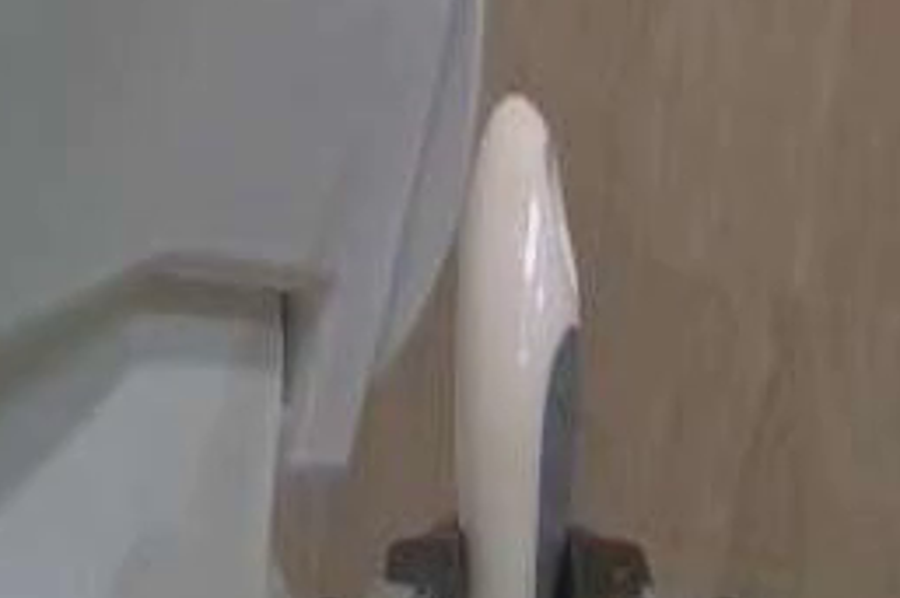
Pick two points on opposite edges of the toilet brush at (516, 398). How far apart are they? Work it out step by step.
Real size ≈ 2.1 cm
Opposite edges: (457, 398), (576, 398)
Size in pixels = 576 − 457 = 119 px
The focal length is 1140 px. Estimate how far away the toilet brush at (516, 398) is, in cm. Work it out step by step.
Depth = focal length × real size ÷ size in pixels = 1140 × 2.1 ÷ 119 = 20.1 cm
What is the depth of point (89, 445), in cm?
26.2
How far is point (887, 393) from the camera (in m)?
0.543
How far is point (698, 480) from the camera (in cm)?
59.9
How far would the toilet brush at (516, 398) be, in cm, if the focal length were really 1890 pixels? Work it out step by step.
Depth = focal length × real size ÷ size in pixels = 1890 × 2.1 ÷ 119 = 33.4 cm
